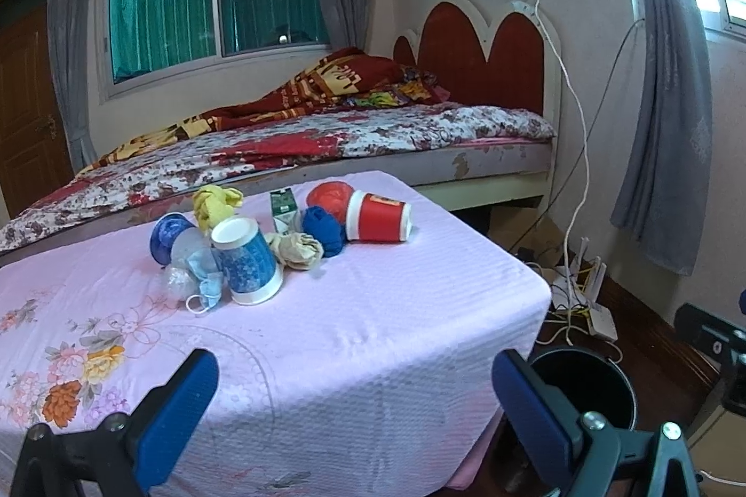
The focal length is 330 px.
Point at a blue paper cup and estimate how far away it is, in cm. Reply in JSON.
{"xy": [247, 262], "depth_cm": 33.8}
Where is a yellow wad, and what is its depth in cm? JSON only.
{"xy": [215, 204], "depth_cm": 45.7}
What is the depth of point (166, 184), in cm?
68.1
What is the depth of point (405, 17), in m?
1.71
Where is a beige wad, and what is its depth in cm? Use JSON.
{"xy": [298, 248], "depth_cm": 37.5}
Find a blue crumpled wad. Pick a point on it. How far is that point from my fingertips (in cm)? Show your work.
Where the fingertips would meet: at (351, 344), depth: about 13.1 cm
Blue crumpled wad: at (324, 230), depth: about 42.7 cm
Ahead = object depth - fingertip depth = 42.7 - 13.1 = 29.6 cm
Right of the fingertips: about -3.6 cm
Down from the fingertips: about -7.2 cm
Total distance = sqrt(ahead^2 + right^2 + down^2) = sqrt(29.6^2 + (-3.6)^2 + (-7.2)^2) = 30.7 cm
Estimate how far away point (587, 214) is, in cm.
94.0
